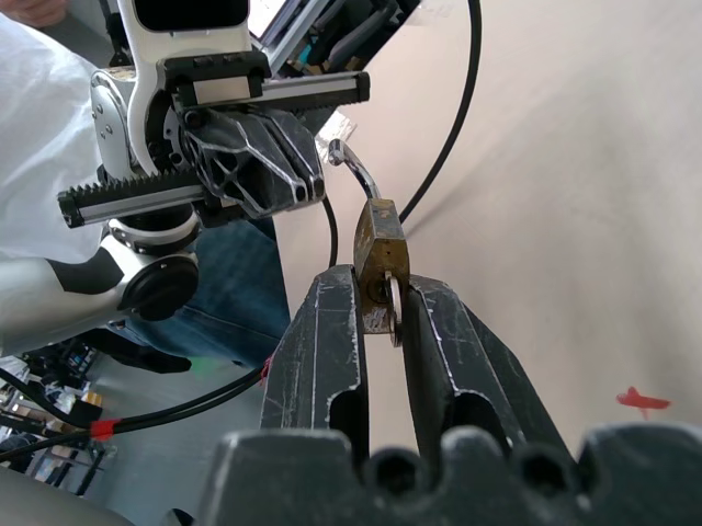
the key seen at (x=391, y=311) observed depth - 0.09 m
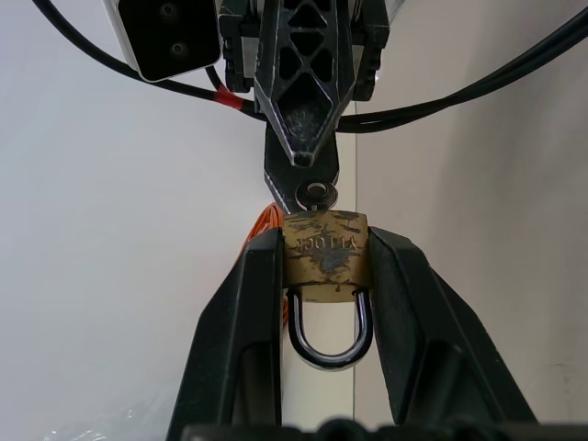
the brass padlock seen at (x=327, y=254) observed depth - 0.09 m
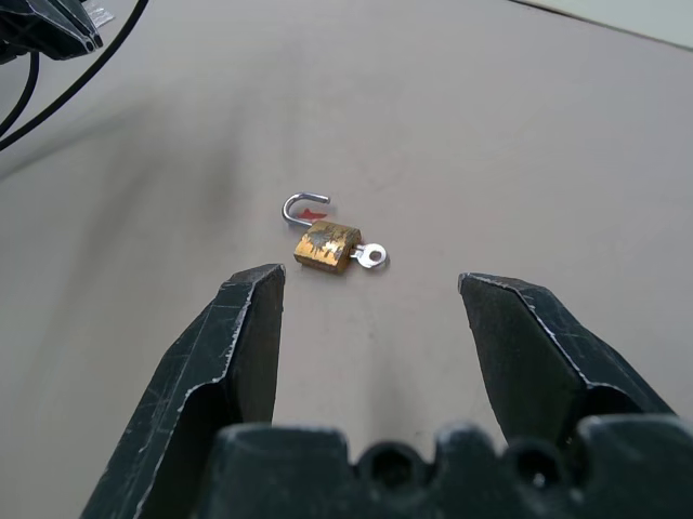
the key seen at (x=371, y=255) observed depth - 0.19 m
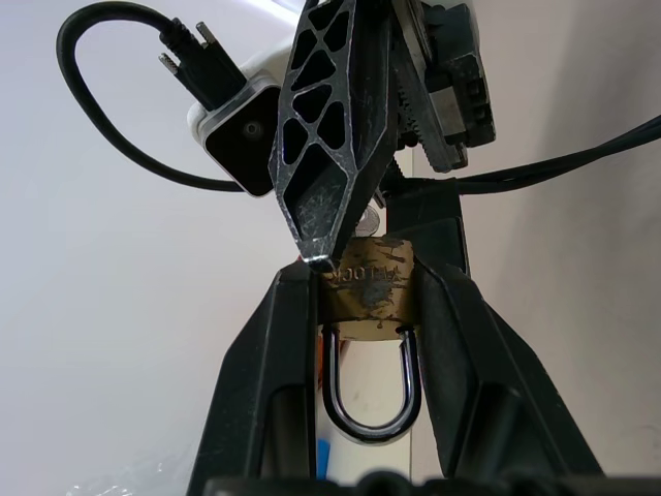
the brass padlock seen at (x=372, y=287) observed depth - 0.09 m
